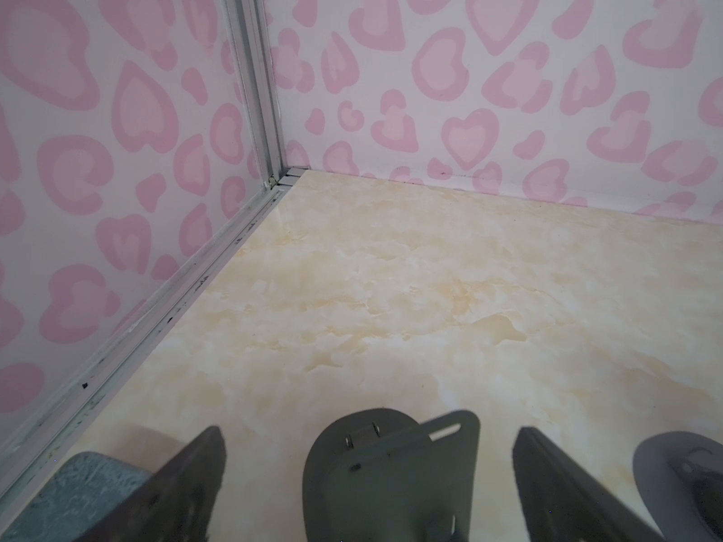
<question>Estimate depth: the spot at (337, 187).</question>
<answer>42.3 cm</answer>
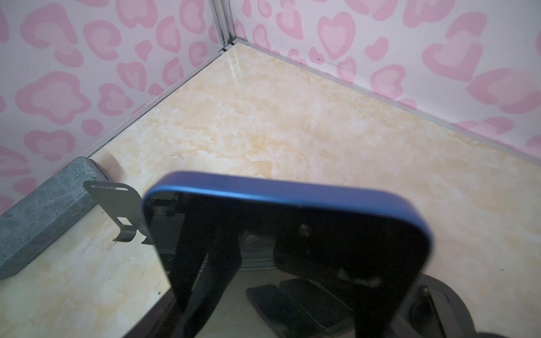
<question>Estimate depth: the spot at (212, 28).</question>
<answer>48.4 cm</answer>
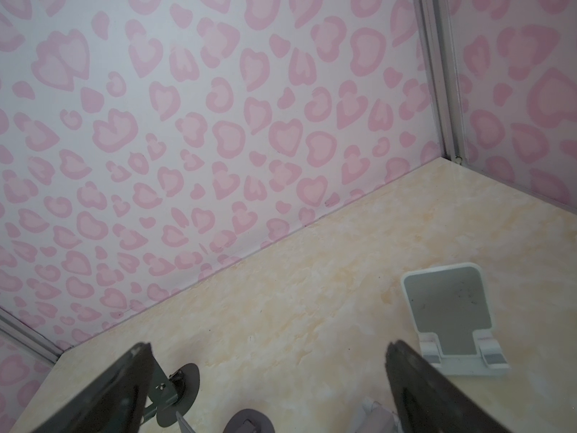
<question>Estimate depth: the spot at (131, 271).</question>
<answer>60.5 cm</answer>
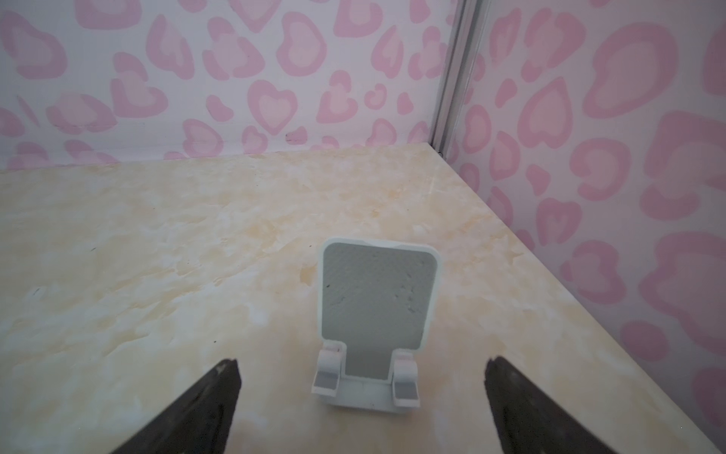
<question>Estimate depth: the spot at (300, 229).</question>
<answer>28.3 cm</answer>
